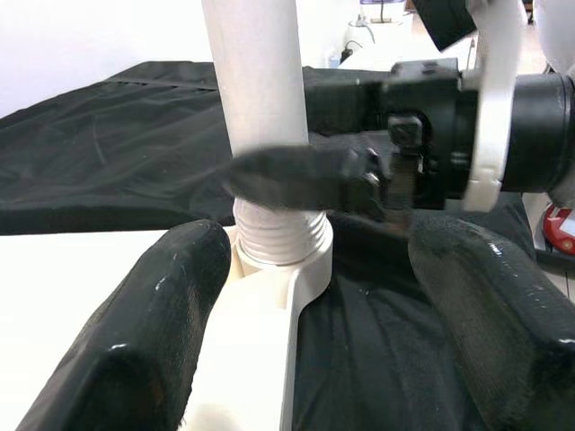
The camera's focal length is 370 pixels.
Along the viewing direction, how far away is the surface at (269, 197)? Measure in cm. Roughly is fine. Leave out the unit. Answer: 17
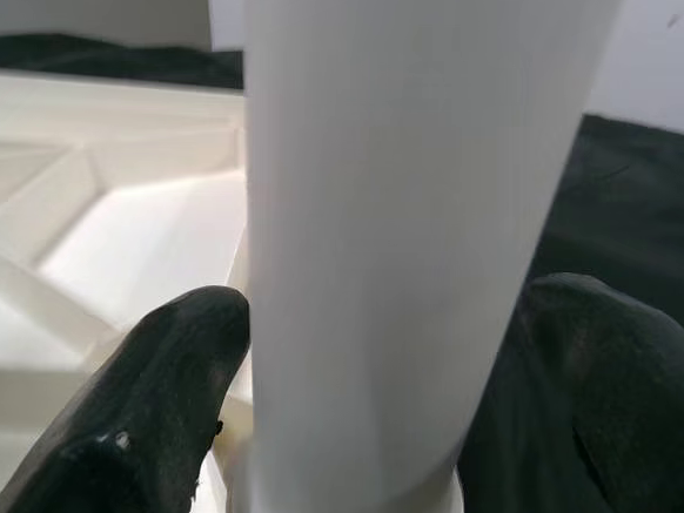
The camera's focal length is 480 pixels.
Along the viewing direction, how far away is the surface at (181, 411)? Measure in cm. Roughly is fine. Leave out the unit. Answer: 7
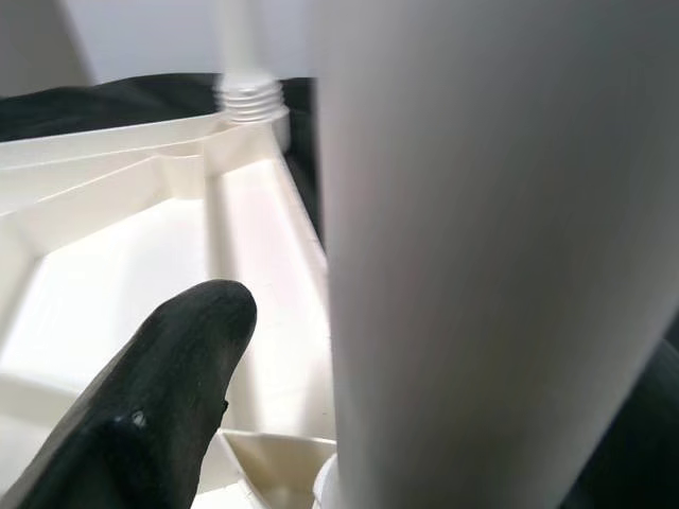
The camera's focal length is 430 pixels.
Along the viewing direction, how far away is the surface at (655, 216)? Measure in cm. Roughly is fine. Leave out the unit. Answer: 6
